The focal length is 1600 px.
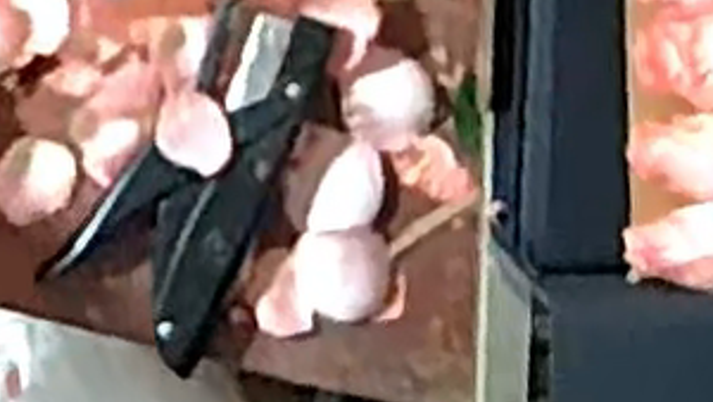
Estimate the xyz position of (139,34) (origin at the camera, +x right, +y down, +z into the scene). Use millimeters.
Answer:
(-89, -68, 671)

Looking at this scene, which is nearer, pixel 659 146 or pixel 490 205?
pixel 659 146

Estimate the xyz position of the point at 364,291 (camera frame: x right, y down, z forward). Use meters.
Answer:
(0.004, 0.039, 0.685)

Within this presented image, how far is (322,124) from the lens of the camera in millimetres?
675

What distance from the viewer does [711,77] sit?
1.688ft

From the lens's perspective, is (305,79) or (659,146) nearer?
(659,146)

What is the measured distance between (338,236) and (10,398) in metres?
0.670

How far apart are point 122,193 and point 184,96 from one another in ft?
0.167

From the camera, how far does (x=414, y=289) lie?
68.6cm

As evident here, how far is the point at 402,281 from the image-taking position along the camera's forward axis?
26.98 inches

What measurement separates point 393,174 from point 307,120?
0.140 feet

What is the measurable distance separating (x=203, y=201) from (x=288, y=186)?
0.040m

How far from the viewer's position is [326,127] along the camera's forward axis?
67.5 centimetres

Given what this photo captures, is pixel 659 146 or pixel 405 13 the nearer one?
pixel 659 146

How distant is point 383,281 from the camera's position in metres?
0.685

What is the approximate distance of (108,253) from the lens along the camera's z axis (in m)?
0.685

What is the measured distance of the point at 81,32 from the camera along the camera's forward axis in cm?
66.2

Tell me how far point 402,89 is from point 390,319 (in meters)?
0.099

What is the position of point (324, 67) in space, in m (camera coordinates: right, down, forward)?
(-0.013, -0.055, 0.669)

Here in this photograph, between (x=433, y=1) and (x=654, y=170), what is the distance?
0.182 metres

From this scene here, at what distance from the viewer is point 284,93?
65.5cm
